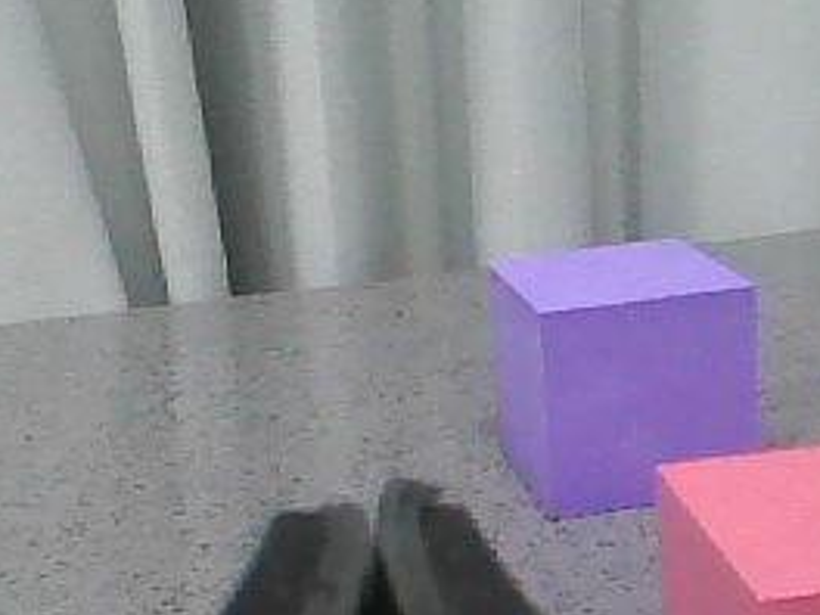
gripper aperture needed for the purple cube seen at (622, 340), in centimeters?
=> 7.5 centimeters
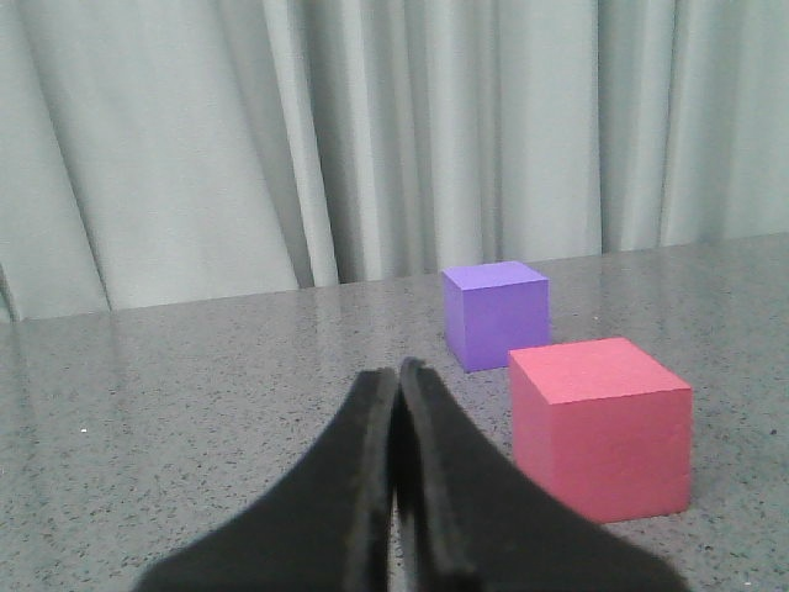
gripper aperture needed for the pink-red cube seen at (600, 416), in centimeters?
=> 8.1 centimeters
